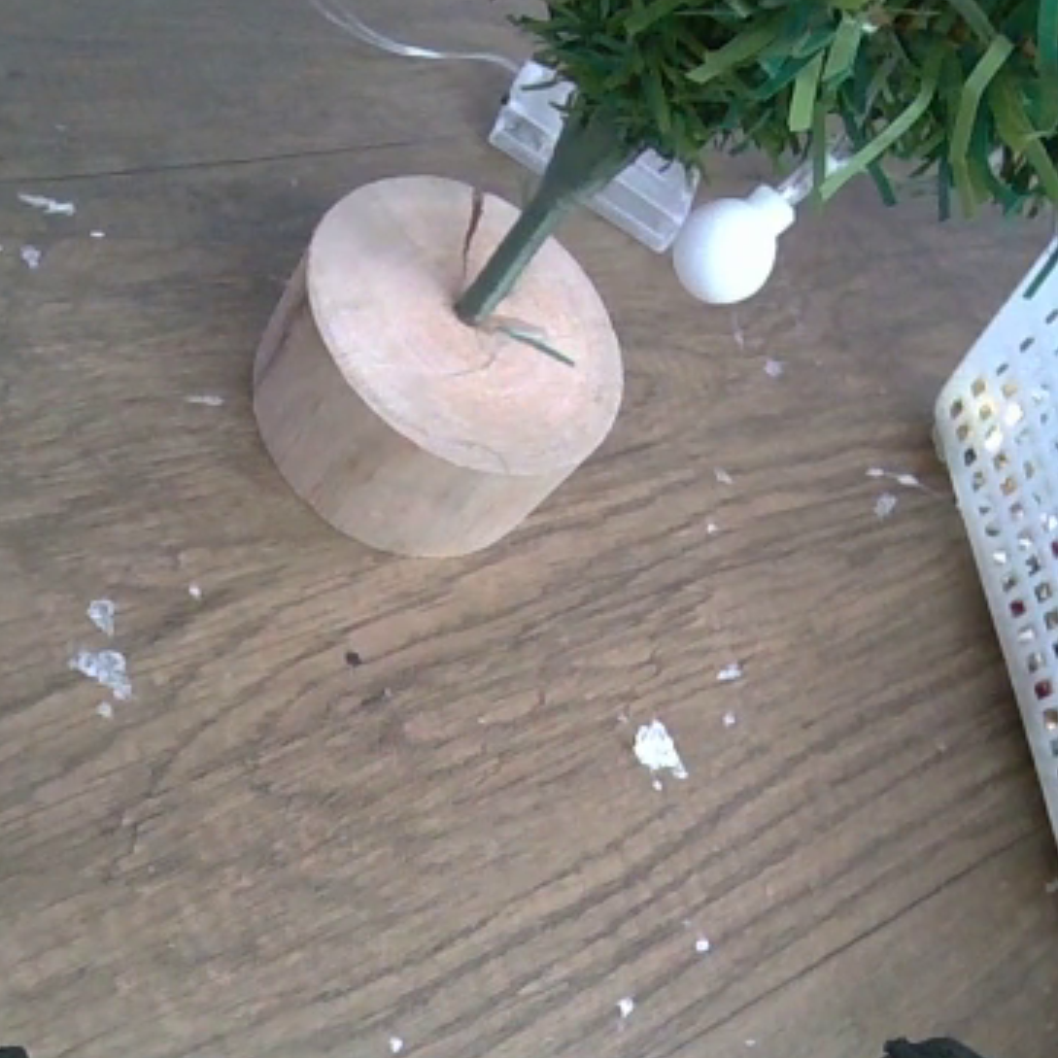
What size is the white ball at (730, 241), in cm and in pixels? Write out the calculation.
Actual size ~ 1.7 cm
Endpoints: (703, 298), (755, 193)
Size in pixels = sqrt((755 - 703)**2 + (298 - 193)**2) = 117 px
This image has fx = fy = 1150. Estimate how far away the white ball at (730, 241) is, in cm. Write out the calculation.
Distance = focal length * actual size / size in pixels = 1150 * 1.7 / 117 = 16.7 cm
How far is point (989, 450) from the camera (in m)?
0.420
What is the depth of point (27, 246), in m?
0.310
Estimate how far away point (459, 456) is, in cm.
28.6
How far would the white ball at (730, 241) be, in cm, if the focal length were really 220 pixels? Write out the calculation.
Distance = focal length * actual size / size in pixels = 220 * 1.7 / 117 = 3.2 cm
